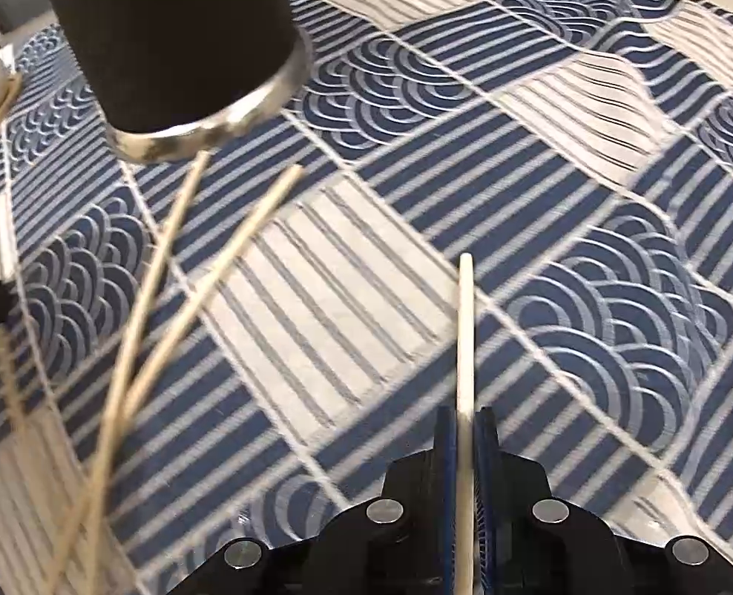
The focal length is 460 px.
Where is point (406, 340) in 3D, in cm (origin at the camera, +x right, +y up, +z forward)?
(1.2, -1.3, 14.1)

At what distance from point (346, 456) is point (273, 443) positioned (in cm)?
2.3

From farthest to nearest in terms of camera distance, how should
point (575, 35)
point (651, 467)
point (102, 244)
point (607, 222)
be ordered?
point (575, 35), point (102, 244), point (607, 222), point (651, 467)

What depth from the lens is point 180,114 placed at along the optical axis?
17.8 centimetres

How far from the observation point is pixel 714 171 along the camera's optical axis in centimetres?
15.9

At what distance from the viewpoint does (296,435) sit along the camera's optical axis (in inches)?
5.17

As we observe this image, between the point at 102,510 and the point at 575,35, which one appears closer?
the point at 102,510

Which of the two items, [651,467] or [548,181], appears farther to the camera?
[548,181]

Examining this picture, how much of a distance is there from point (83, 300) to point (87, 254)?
0.074 ft

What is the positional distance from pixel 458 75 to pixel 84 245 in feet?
0.618

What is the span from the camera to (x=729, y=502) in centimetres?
10.1

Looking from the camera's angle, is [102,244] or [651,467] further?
[102,244]

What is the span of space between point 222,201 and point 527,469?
14.6 cm

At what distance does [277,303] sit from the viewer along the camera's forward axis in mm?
151

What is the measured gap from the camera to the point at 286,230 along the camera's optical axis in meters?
0.164

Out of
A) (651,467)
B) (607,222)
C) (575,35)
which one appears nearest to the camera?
(651,467)

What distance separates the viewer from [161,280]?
16.1 cm

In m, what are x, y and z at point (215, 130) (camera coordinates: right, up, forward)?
(-0.069, 0.073, 0.186)

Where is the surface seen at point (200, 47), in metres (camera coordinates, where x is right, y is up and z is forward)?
(-0.071, 0.098, 0.155)

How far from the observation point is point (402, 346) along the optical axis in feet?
0.459

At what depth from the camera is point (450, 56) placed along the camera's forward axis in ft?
0.670

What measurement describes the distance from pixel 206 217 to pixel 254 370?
6.8 centimetres

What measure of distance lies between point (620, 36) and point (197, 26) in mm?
227
